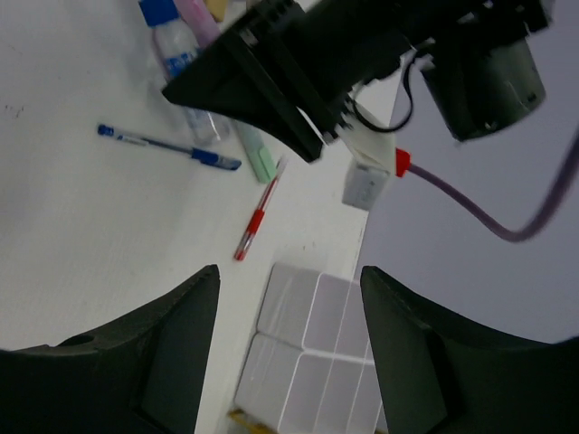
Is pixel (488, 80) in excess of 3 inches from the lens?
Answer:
yes
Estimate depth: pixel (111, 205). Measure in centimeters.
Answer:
27.3 centimeters
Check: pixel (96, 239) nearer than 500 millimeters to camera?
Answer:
yes
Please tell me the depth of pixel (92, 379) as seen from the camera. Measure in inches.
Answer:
2.2 inches
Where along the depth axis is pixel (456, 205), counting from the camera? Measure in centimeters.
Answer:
63.3 centimeters
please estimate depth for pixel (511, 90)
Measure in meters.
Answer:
0.200 meters
